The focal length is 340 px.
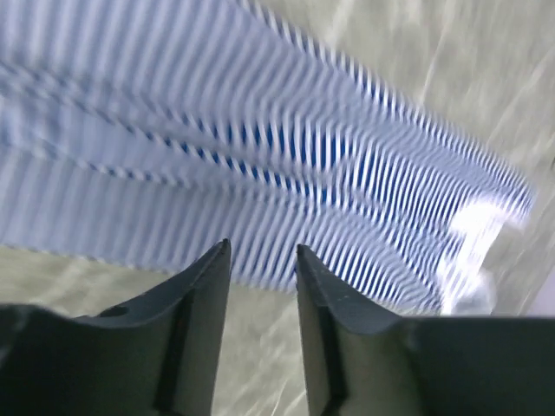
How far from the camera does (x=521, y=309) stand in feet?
2.011

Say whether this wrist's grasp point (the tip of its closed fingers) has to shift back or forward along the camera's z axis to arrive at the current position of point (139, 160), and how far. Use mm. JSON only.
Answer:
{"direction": "forward", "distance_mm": 59}

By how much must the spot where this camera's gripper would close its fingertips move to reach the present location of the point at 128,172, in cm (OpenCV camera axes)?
(-8.5, -4.1, 5.8)

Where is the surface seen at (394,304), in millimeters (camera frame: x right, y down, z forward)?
(136, 109, 391)

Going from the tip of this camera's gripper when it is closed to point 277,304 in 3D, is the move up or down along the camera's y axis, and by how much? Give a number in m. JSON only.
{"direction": "down", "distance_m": 0.068}

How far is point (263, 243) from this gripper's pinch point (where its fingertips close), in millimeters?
128

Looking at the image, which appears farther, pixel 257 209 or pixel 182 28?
pixel 257 209

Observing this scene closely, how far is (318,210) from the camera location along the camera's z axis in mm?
292

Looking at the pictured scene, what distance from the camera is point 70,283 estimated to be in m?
0.214

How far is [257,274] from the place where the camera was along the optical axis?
285 millimetres

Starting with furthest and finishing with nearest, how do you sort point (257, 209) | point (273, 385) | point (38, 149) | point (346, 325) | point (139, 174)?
point (273, 385)
point (257, 209)
point (139, 174)
point (38, 149)
point (346, 325)

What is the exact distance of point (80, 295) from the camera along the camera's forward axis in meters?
0.220

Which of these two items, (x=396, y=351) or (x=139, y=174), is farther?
(x=139, y=174)

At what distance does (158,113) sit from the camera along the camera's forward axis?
20.4 cm

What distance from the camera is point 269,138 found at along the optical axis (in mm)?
246

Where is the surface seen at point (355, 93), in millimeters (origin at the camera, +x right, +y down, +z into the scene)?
(63, -93, 268)

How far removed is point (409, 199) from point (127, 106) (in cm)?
27.4

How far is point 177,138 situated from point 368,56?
16.1 cm

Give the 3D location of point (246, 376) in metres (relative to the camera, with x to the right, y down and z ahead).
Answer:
(-0.028, 0.159, 0.323)

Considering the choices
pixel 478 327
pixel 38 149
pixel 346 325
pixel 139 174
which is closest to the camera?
pixel 478 327

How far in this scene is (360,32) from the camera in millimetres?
251

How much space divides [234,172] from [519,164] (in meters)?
0.389

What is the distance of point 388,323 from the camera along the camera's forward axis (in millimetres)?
67

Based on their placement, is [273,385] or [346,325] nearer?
[346,325]

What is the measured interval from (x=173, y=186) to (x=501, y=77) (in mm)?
350

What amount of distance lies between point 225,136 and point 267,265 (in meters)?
0.116

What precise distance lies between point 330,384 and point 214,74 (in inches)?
7.72
